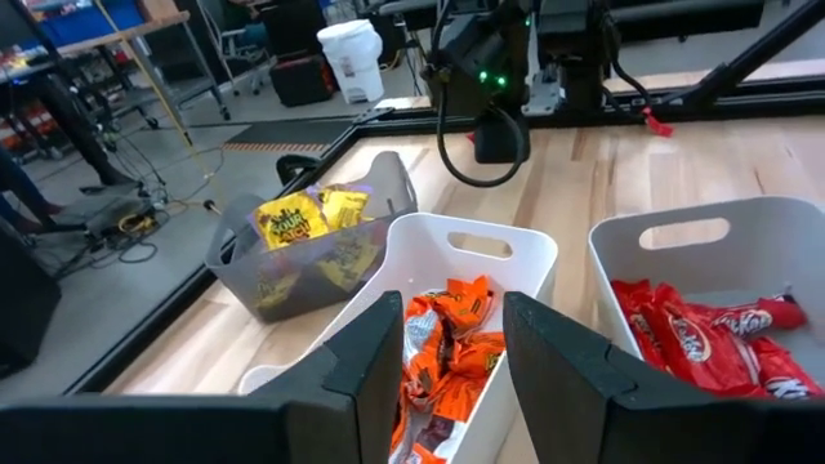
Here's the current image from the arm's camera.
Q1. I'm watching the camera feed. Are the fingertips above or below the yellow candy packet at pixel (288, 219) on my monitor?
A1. Below

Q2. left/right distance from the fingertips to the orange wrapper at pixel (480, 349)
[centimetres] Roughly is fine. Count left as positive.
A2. -3

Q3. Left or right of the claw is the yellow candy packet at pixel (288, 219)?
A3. left

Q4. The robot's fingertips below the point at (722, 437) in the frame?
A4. No

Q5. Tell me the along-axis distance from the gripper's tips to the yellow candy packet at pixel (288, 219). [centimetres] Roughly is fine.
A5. 30

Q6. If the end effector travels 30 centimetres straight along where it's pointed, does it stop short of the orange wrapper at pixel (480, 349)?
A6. No

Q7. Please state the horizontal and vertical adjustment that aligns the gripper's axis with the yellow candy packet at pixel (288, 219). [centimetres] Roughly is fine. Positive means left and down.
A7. 14, 7

